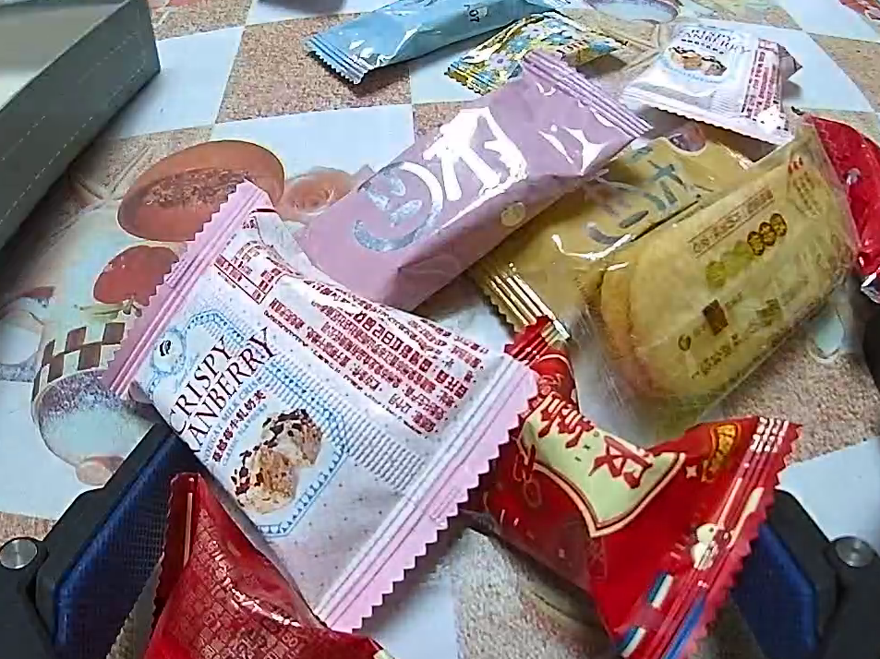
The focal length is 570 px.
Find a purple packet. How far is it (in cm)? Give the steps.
Pixel: (476, 185)
Endpoints: (434, 133), (509, 235)
Span in pixels = √((509 − 434)² + (235 − 133)²) = 127 px
True span ≈ 2.9 cm
Distance from the camera = focal length × true span / span in pixels = 570 × 2.9 / 127 = 13.0 cm
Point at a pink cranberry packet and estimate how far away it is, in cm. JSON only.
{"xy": [319, 379], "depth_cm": 9.5}
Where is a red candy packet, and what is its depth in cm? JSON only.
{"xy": [643, 518], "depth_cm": 7.6}
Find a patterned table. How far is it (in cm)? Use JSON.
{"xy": [302, 87], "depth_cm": 18.2}
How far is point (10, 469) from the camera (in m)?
0.10
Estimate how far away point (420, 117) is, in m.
0.17
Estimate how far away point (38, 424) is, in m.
0.11
